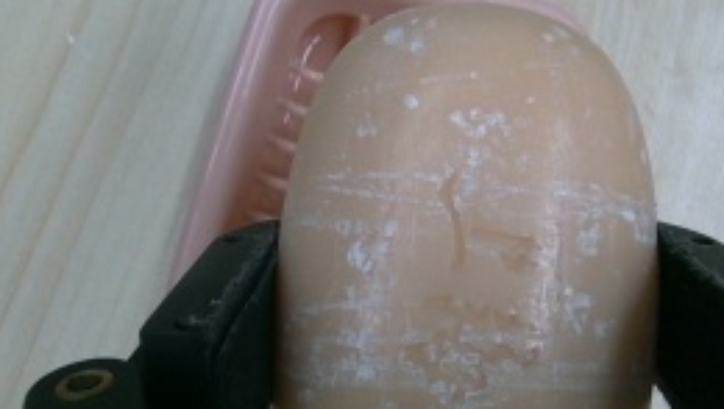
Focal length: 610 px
Measured in 3D, the distance from the soap bar located at <466, 268> to point <332, 246> is 2 cm.
The camera is separated from the pink soap dish located at <235, 154> by 15 cm.
The distance between the lens and point <357, 232> is 8 cm.
Point <277, 276> lies at roughly 9 cm from the camera.
The distance from the camera to the soap bar located at <466, 268> is 7 cm.
